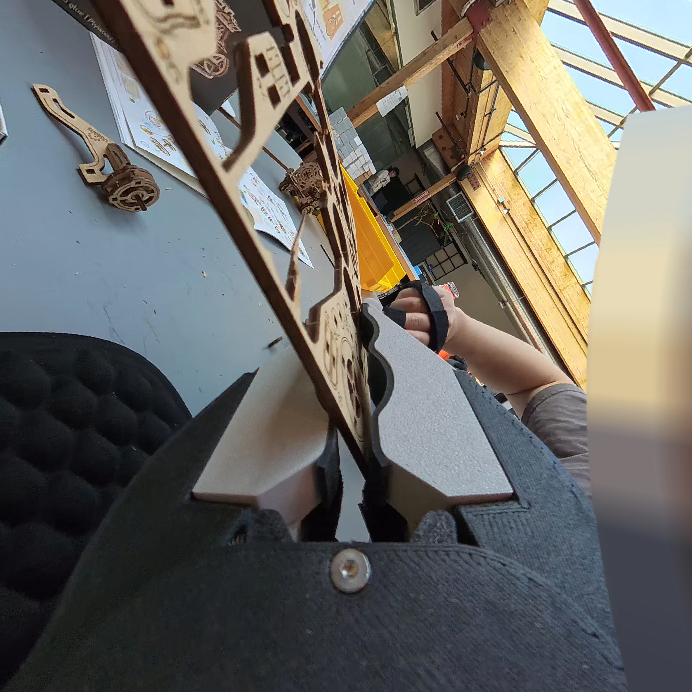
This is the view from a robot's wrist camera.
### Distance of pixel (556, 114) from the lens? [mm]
3805mm.

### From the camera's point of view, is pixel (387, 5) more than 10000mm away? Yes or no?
No.

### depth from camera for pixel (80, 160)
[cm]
21.4cm.

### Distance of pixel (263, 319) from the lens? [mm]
314mm.

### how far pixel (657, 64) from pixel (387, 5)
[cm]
389.6cm.

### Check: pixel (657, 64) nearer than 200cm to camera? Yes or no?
No.

